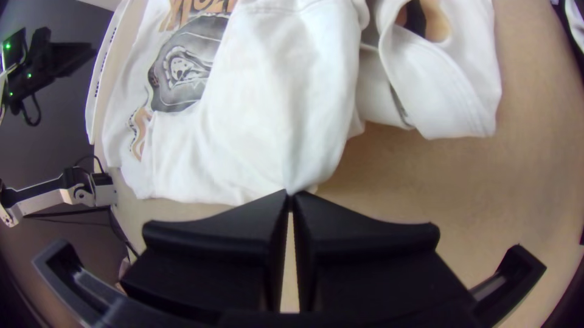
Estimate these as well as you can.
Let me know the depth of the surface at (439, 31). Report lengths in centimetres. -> roughly 8.4 cm
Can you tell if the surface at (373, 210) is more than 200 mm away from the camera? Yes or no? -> no
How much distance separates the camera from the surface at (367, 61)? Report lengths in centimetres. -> roughly 9.8 cm
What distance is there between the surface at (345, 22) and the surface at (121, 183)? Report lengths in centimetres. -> roughly 47.8 cm
